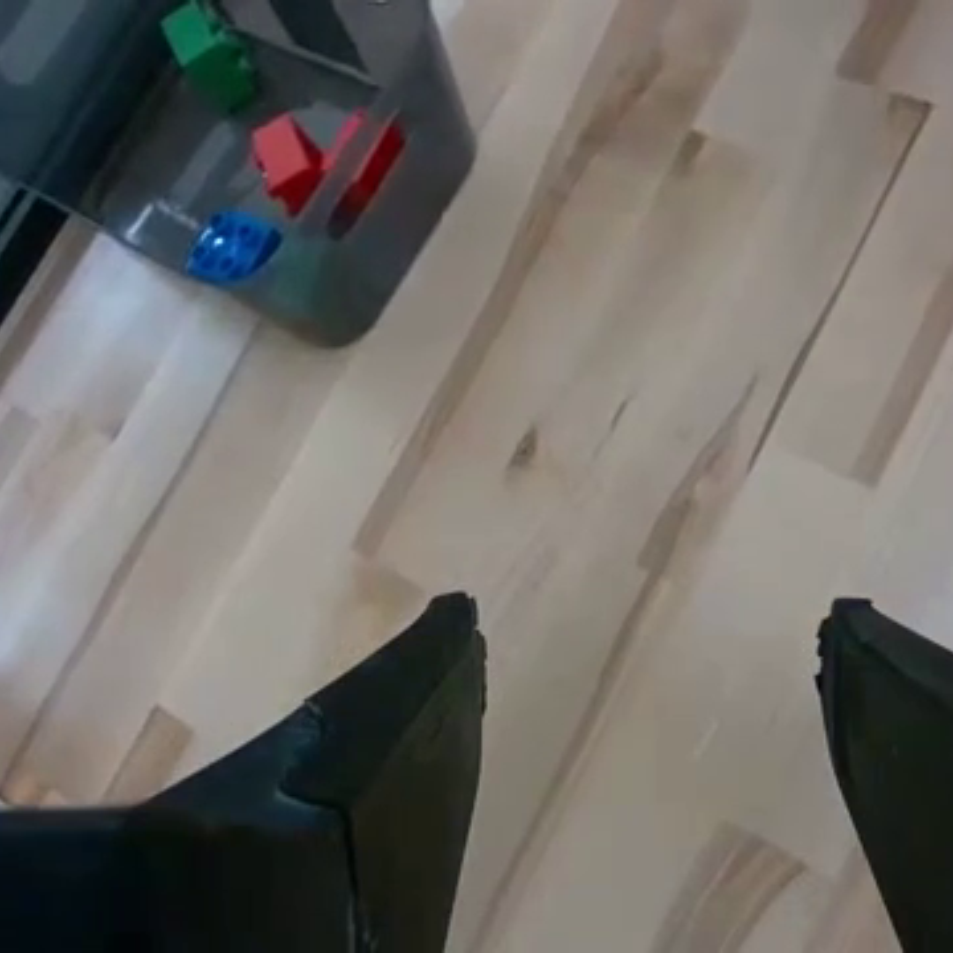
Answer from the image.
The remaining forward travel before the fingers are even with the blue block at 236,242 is 0.289 m.
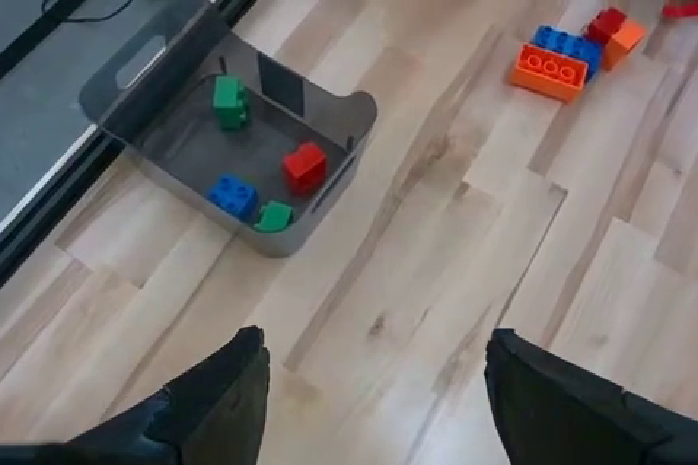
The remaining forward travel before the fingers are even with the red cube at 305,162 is 0.297 m.
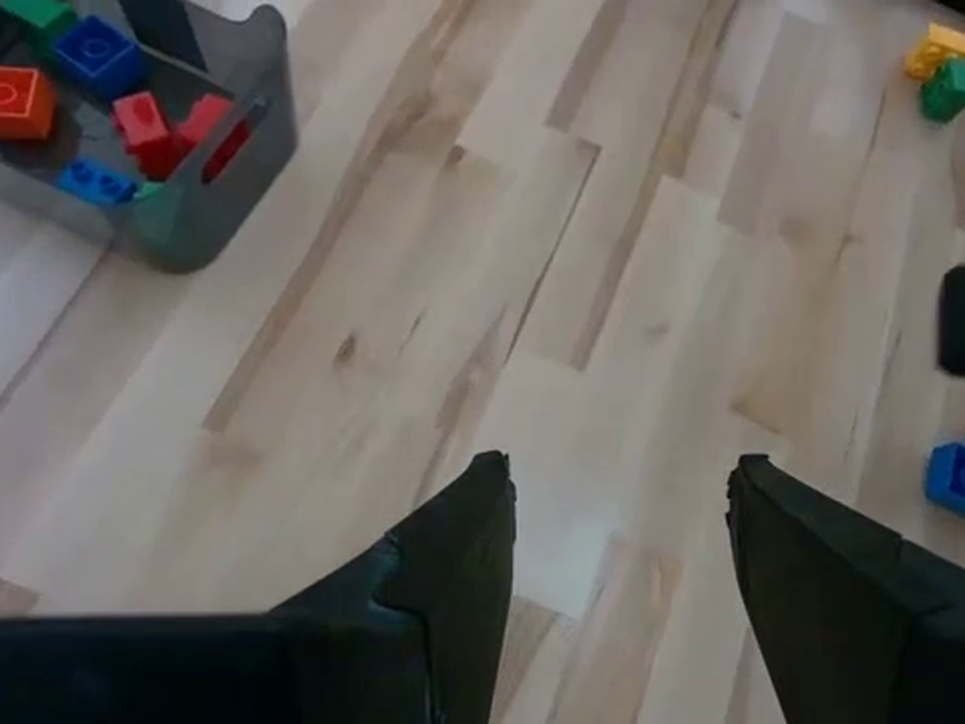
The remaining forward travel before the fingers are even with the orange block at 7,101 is 0.277 m.
